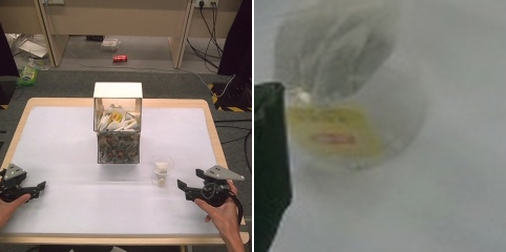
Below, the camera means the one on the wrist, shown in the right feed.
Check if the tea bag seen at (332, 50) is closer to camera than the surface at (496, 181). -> Yes.
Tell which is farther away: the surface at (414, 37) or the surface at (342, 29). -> surface at (414, 37)
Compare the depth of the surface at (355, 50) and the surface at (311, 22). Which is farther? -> surface at (355, 50)
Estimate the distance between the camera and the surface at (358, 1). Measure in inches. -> 5.3
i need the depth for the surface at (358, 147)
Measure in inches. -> 7.0
